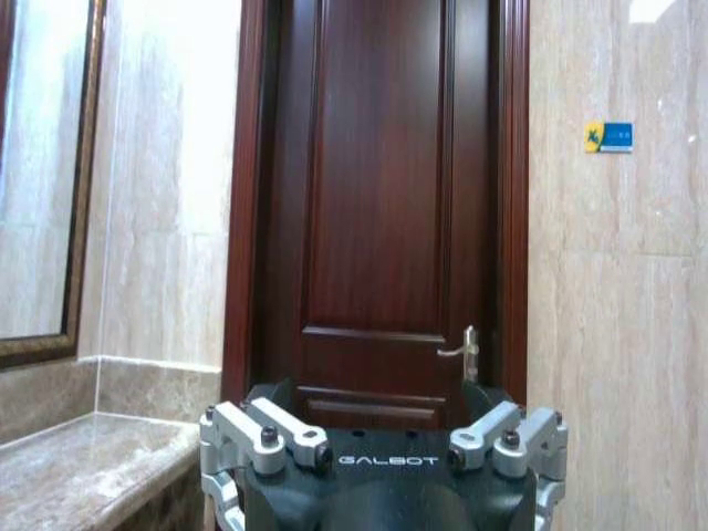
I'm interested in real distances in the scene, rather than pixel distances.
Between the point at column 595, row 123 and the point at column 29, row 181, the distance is 163 cm.
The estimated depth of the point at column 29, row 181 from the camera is 107 cm.
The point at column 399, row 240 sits 108 cm from the camera.
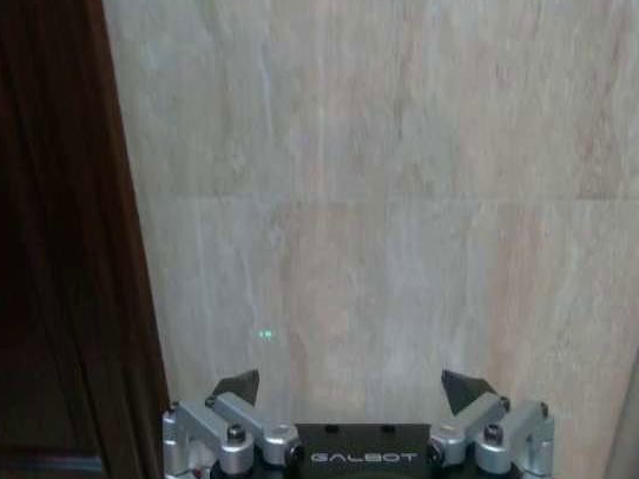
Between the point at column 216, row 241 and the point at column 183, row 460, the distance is 24 cm.
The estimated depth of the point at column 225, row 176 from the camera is 36 cm.
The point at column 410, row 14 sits 31 cm from the camera.
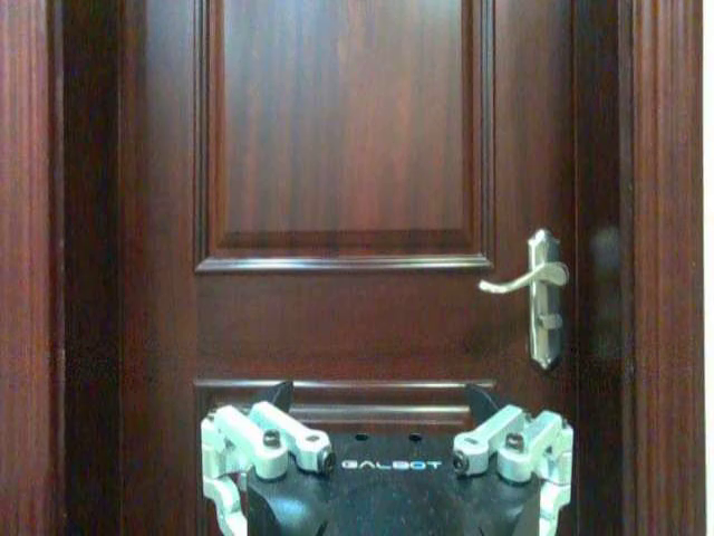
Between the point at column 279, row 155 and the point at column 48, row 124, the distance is 27 cm.
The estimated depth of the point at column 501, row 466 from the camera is 12 cm.
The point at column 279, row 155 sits 53 cm from the camera.
